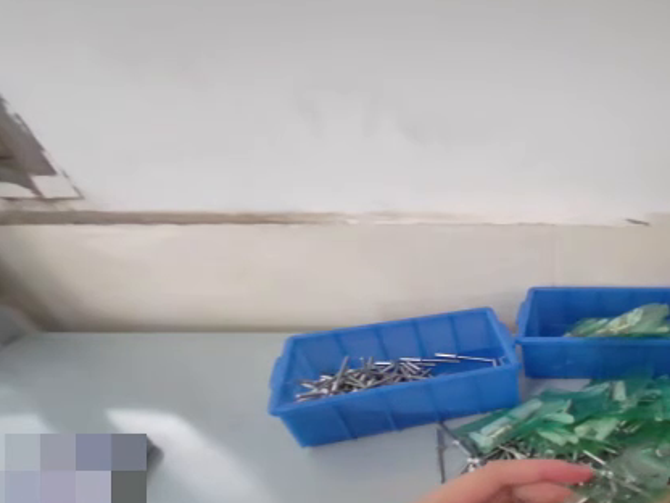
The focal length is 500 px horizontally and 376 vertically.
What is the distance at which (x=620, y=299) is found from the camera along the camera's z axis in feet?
1.152

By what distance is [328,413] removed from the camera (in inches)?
12.24

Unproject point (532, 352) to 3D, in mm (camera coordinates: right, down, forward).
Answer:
(128, 90, 322)

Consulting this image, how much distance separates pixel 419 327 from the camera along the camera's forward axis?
1.235ft

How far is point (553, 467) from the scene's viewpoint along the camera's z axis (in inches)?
6.71

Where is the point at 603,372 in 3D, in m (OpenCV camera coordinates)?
(0.175, 0.109, 0.301)

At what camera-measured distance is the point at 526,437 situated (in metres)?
0.271

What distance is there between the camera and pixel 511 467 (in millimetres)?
175

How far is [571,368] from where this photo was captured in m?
0.313

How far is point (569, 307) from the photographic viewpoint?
1.239 ft

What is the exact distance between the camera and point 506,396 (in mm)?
299

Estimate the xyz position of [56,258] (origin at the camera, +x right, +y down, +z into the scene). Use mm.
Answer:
(-212, 15, 561)
